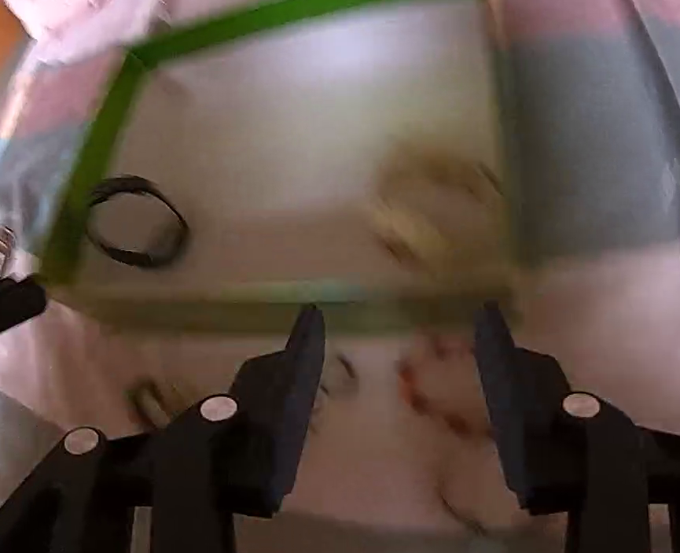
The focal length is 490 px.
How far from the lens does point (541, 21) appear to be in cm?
27.6

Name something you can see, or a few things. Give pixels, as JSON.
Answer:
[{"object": "blurry cream watch", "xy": [438, 203]}]

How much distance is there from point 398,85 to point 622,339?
209mm

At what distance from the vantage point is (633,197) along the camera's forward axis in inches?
8.41

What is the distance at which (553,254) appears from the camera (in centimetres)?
22.2

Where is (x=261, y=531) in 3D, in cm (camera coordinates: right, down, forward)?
(-4.4, 13.4, 22.6)

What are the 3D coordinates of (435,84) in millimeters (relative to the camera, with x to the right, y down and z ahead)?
(60, -122, 287)

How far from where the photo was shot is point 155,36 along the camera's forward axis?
1.040ft

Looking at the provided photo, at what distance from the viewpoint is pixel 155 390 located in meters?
0.280

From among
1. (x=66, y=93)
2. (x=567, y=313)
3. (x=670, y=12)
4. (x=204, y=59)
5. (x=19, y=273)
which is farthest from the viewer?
(x=66, y=93)

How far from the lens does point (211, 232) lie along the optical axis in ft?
1.016

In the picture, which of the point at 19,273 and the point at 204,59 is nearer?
the point at 204,59

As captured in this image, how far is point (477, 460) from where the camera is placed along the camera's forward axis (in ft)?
0.665

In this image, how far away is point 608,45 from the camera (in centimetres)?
24.9

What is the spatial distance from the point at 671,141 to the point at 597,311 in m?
0.104

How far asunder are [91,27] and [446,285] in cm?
64.8

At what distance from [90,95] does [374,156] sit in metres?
0.371

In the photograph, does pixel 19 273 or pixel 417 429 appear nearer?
pixel 417 429
